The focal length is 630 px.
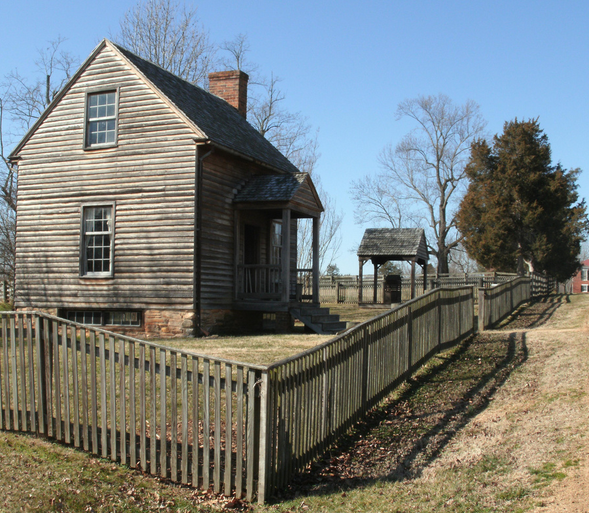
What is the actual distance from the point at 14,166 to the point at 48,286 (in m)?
5.88

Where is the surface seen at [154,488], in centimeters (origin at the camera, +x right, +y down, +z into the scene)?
(-132, 219, 592)

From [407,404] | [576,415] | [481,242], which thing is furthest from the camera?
[481,242]

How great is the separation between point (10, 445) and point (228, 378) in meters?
2.75

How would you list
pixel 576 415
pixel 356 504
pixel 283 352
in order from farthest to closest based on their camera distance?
pixel 283 352, pixel 576 415, pixel 356 504

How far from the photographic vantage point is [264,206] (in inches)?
715

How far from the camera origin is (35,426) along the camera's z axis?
692 cm

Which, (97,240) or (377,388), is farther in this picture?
(97,240)

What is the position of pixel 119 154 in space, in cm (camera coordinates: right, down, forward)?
(-492, -288, 1779)

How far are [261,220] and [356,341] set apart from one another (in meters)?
13.1

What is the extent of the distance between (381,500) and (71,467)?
303 cm

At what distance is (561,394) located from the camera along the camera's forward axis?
876 centimetres

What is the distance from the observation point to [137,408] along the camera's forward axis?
822 cm

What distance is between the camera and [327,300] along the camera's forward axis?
40.4 metres

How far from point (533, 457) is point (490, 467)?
497mm

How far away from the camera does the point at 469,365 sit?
38.3ft

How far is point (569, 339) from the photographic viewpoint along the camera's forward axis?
44.0 ft

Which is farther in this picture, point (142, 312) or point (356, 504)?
point (142, 312)

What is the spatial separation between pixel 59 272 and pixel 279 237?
844 centimetres

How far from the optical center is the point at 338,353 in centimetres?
746

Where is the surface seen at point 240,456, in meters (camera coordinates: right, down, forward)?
(-0.50, 1.83, 5.77)

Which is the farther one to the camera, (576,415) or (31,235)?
(31,235)

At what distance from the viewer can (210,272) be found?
17537 mm
